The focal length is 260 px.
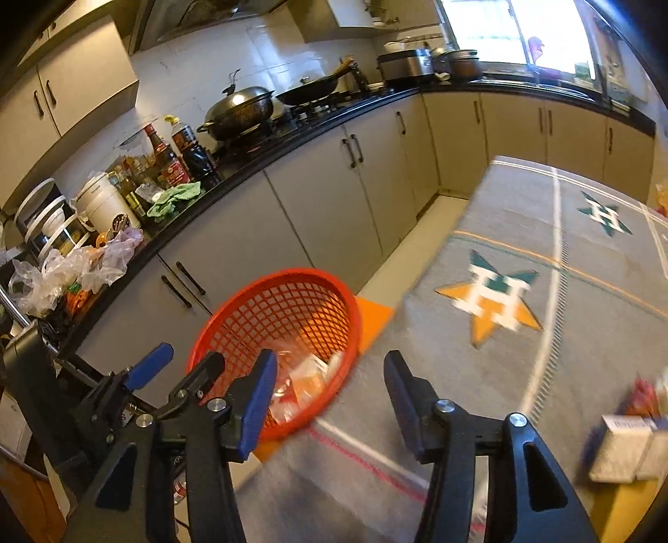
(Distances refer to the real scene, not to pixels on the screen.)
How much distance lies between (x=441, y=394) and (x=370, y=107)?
1.123 m

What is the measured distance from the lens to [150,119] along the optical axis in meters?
0.715

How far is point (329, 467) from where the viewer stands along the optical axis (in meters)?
0.148

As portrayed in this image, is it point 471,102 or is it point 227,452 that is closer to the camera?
point 227,452

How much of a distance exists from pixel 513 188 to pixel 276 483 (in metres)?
0.453

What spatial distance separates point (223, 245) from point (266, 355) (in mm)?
656

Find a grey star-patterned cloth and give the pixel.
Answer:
(542, 267)

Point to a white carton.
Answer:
[622, 447]

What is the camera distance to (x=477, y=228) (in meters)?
0.257

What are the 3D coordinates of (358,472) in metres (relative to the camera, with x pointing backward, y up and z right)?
(-0.140, -0.124, 0.019)

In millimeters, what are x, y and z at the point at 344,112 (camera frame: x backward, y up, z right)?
(-819, 681, 58)

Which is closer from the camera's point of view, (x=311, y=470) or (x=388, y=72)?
(x=311, y=470)

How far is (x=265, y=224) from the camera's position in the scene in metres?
0.763

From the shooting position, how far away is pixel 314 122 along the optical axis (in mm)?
810

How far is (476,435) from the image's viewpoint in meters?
0.063

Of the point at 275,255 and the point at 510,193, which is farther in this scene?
the point at 275,255

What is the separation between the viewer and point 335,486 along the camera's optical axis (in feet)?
0.449

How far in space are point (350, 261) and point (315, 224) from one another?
0.897ft

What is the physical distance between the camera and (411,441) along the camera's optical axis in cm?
7.1
